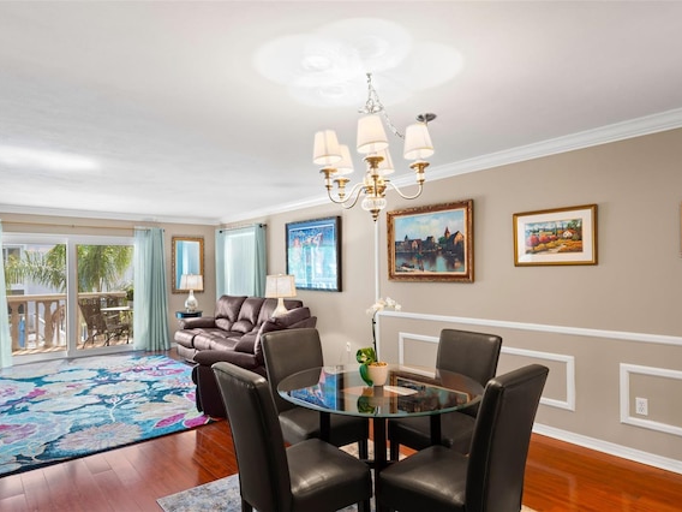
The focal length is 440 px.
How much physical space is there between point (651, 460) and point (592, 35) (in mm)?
2825

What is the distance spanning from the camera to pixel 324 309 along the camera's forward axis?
19.5 feet

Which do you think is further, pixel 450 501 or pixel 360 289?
pixel 360 289

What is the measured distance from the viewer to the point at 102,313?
24.0 feet

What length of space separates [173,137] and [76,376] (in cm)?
405

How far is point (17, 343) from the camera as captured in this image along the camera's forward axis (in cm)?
667

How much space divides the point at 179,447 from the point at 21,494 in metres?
1.02

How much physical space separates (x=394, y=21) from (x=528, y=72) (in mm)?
909

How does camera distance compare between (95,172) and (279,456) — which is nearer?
(279,456)

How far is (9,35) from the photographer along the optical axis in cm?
181

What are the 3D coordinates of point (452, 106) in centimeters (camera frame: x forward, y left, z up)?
(274, -69, 93)

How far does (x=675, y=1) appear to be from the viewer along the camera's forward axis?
169 cm

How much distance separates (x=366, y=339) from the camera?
5288mm

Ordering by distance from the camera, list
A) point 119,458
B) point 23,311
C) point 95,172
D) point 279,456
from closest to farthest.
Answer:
point 279,456 → point 119,458 → point 95,172 → point 23,311

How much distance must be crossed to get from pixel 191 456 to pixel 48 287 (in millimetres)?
5051

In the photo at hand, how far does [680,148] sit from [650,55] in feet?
3.86

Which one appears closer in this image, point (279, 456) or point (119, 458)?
point (279, 456)

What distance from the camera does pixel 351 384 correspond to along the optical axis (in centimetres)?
262

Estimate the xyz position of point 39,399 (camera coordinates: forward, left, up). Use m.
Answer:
(4.72, 3.25, -1.54)

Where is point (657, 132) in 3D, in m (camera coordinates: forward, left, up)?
(3.05, -2.17, 0.85)

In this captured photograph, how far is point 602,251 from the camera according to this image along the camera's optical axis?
332 centimetres

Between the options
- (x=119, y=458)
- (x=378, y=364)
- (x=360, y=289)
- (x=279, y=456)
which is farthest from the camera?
(x=360, y=289)

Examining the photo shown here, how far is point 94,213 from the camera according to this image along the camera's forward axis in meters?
7.07
